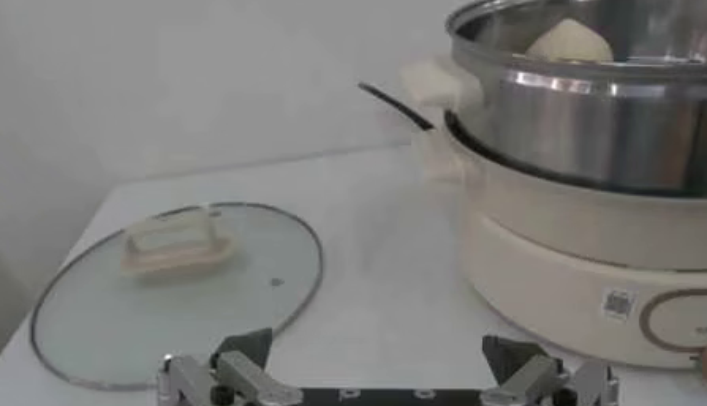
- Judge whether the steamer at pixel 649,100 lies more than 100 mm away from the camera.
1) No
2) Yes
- 2) Yes
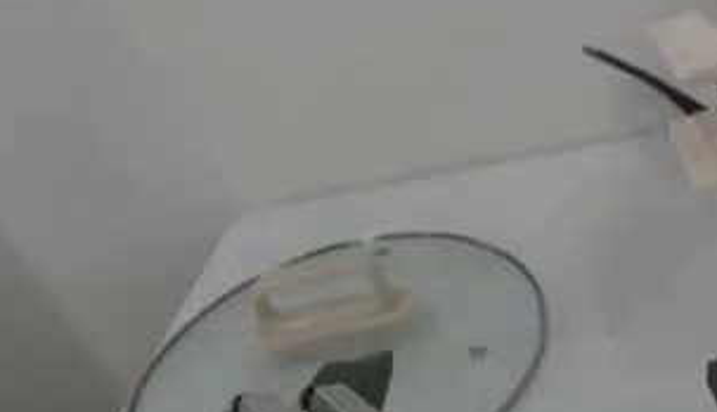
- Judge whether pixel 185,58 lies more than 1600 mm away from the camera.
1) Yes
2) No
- 2) No
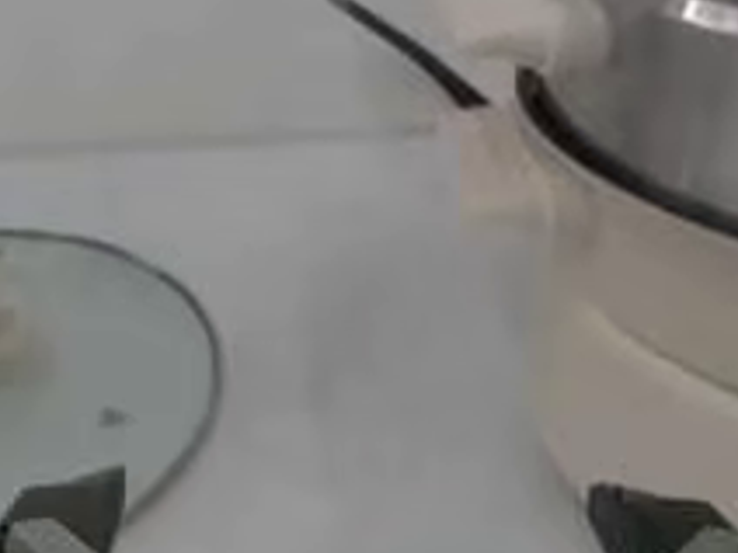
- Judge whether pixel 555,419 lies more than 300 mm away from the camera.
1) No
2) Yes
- 2) Yes
